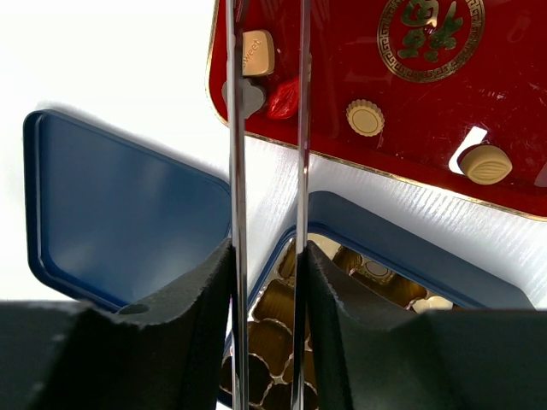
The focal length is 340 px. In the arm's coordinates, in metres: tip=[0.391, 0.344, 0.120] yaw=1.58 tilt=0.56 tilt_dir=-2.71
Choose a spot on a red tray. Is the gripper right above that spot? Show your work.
Red tray: pixel (483, 91)
Going straight down, the gripper lands at: (304, 182)
Gap right in the image ≈ 0.101 m
Gap up in the image ≈ 0.064 m
Image right, in the arm's axes = (cos(yaw), sin(yaw)) = (cos(1.58), sin(1.58)) = (-0.009, 1.000)
Image up, in the arm's axes = (-sin(yaw), cos(yaw)) = (-1.000, -0.009)
Move = gap right × image right + gap up × image up = 0.101 × (-0.009, 1.000) + 0.064 × (-1.000, -0.009) = (-0.065, 0.100) m
Target = tip + move = (0.391, 0.344) + (-0.065, 0.100) = (0.326, 0.444) m
Distance to move = √((-0.065)² + 0.100²) = 0.119 m
Lined up (within 0.02 m)? 0.119 ≥ 0.02, so no
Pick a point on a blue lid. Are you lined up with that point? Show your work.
Blue lid: pixel (124, 218)
Going straight down, the gripper lands at: (304, 182)
Gap right in the image ≈ -0.158 m
Gap up in the image ≈ -0.047 m
Image right, in the arm's axes = (cos(yaw), sin(yaw)) = (cos(1.58), sin(1.58)) = (-0.009, 1.000)
Image up, in the arm's axes = (-sin(yaw), cos(yaw)) = (-1.000, -0.009)
Move = gap right × image right + gap up × image up = -0.158 × (-0.009, 1.000) + (-0.047) × (-1.000, -0.009) = (0.048, -0.158) m
Target = tip + move = (0.391, 0.344) + (0.048, -0.158) = (0.439, 0.186) m
Distance to move = √(0.048² + (-0.158)²) = 0.165 m
Lined up (within 0.02 m)? 0.165 ≥ 0.02, so no
